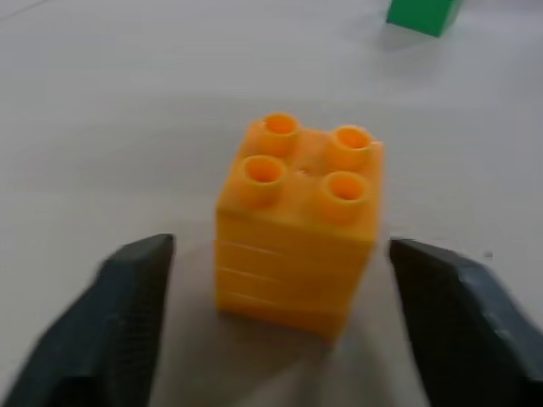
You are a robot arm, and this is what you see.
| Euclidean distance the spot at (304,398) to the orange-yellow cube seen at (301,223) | 4.2 cm |
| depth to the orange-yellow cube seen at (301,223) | 8.2 cm |
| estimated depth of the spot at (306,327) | 10.2 cm |
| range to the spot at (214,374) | 9.5 cm |
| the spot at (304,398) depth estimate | 9.3 cm |
